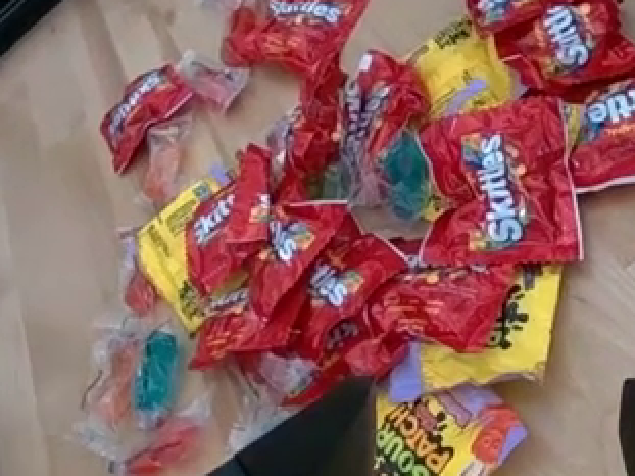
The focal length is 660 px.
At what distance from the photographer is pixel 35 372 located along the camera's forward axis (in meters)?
0.461

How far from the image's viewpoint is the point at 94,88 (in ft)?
1.900

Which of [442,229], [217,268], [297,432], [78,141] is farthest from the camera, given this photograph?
[78,141]

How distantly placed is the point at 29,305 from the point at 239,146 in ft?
0.620

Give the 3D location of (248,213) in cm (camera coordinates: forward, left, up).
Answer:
(37.1, 3.5, 1.3)

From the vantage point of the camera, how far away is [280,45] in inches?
17.68

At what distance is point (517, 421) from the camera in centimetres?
24.8

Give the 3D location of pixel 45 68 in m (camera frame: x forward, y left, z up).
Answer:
(0.644, 0.232, 0.147)

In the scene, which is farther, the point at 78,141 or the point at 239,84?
the point at 78,141

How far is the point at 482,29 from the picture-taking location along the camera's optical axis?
344 millimetres

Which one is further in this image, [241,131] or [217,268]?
[241,131]

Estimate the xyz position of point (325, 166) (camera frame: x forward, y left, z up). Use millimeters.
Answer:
(369, -6, 38)

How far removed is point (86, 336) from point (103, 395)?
0.194 feet

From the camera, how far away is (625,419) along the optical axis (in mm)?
96

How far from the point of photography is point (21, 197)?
568 millimetres

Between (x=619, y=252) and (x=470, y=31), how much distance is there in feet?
0.500

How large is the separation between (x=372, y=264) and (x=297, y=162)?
0.267ft

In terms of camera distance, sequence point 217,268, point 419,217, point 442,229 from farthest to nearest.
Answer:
point 217,268
point 419,217
point 442,229

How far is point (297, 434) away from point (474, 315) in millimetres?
204

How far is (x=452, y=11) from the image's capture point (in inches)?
15.52

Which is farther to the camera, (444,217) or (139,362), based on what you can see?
(139,362)

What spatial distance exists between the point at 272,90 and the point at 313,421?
15.27 inches

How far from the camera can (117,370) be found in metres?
0.409
